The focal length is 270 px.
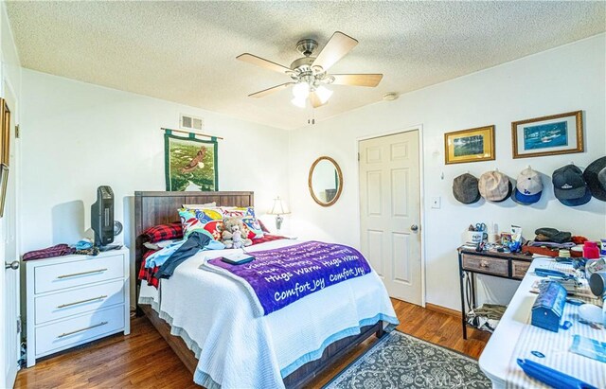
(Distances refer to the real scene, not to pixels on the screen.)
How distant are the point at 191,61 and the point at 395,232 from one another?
111 inches

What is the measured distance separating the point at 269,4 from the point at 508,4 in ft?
4.87

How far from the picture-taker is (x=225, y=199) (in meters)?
3.74

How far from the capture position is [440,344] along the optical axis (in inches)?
91.1

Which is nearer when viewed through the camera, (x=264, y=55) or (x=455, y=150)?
(x=264, y=55)

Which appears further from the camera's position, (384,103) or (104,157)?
(384,103)

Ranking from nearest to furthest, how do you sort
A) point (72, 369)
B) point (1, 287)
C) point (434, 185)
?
point (1, 287), point (72, 369), point (434, 185)

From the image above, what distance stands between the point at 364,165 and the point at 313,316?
2333 millimetres

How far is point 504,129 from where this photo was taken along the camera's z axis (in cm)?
252

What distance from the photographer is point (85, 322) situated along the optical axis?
2.31 m

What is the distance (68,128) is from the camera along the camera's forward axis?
2.66 m

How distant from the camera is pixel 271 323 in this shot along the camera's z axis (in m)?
1.59

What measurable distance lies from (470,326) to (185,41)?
3292 millimetres

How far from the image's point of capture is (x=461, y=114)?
9.14ft

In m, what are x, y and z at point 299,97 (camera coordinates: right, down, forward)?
(-0.03, -0.77, 2.15)

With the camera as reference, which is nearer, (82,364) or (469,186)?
(82,364)

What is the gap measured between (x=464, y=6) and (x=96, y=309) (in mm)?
3607

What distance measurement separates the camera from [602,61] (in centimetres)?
206

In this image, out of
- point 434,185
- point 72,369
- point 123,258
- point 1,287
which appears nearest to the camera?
point 1,287

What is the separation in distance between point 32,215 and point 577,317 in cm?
377

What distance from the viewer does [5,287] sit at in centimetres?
154

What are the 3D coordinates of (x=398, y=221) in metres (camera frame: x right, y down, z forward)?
(1.16, 0.32, 3.32)

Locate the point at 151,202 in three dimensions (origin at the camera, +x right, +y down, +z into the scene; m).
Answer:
(-1.71, 0.09, 3.06)
